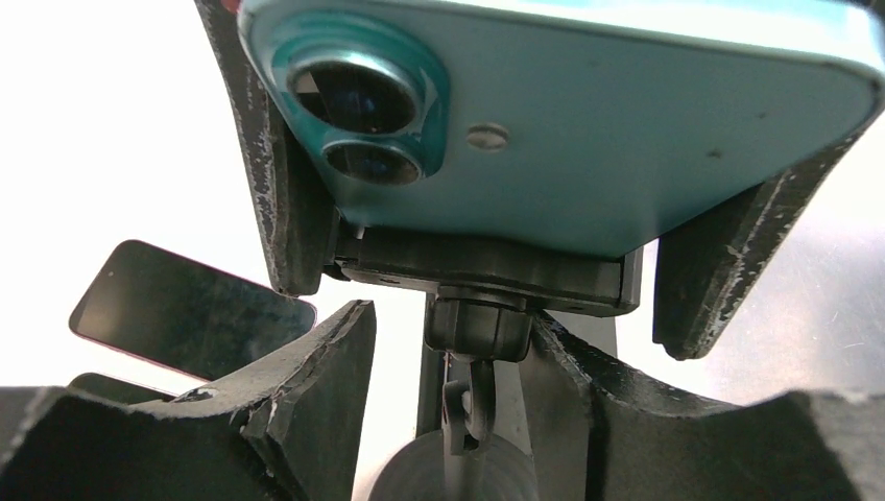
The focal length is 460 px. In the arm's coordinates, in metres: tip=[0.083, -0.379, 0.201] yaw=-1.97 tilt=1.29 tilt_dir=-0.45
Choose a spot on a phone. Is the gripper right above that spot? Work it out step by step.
Phone: at (584, 125)
Spot straight below the gripper: (404, 385)
Offset right in the image: about 0.004 m
Offset up in the image: about -0.003 m
Image right, in the arm's axes = (cos(yaw), sin(yaw)) = (cos(-1.97), sin(-1.97)) = (-0.389, -0.921)
Image up, in the arm's axes = (-sin(yaw), cos(yaw)) = (0.921, -0.389)
Move = offset right * image right + offset up * image up = 0.004 * (-0.389, -0.921) + (-0.003) * (0.921, -0.389) = (-0.004, -0.003) m
Goal = tip + move = (0.083, -0.379) + (-0.004, -0.003) = (0.079, -0.382) m
Length of the move = sqrt((-0.004)^2 + (-0.003)^2) = 0.005 m
Lined up (within 0.02 m)? 0.005 < 0.02, so yes
